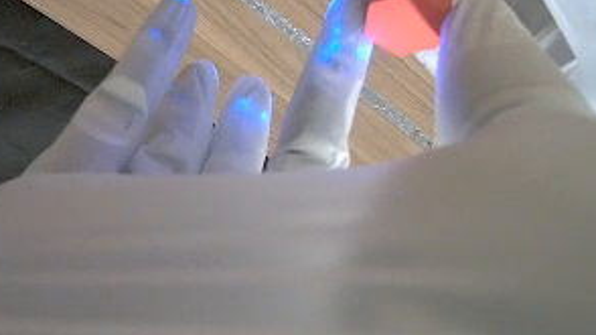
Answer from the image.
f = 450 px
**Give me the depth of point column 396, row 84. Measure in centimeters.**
41.1 centimeters.

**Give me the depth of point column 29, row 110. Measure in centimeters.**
46.3 centimeters.

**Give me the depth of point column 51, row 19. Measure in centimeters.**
47.8 centimeters.

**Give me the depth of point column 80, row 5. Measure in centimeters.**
43.3 centimeters.

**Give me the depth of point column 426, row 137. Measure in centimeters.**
48.3 centimeters.

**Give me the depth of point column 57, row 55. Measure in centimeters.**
48.3 centimeters.

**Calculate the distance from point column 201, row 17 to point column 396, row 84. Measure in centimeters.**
18.3 centimeters.

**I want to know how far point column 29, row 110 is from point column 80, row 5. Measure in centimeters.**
12.5 centimeters.

